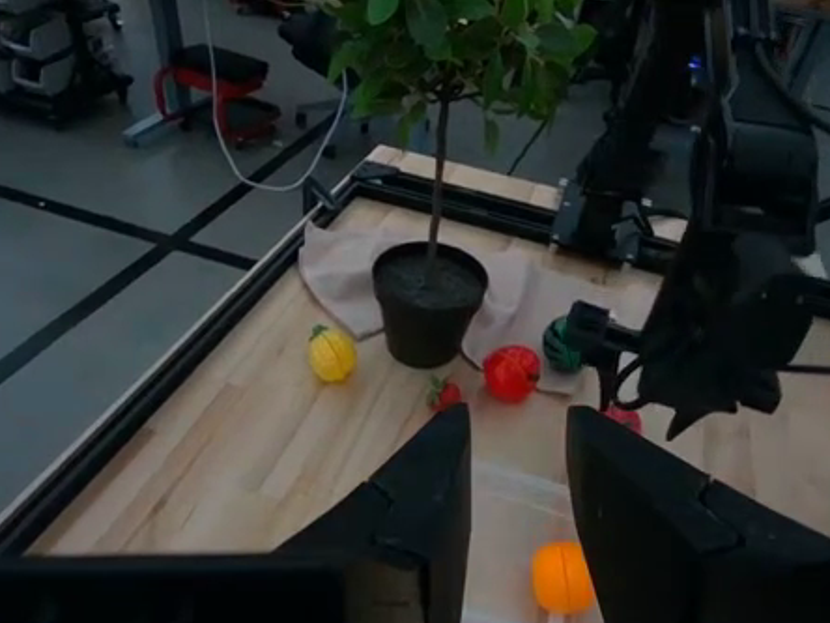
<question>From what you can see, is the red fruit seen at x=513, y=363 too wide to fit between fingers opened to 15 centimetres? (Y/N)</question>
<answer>N</answer>
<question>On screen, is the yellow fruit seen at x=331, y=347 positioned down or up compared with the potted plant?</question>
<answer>Down</answer>
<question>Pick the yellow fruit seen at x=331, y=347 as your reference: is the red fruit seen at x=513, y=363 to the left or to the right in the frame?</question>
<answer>Right</answer>
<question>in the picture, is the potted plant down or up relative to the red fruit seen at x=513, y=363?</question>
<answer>Up</answer>
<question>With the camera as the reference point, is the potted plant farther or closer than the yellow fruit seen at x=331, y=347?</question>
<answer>Closer</answer>
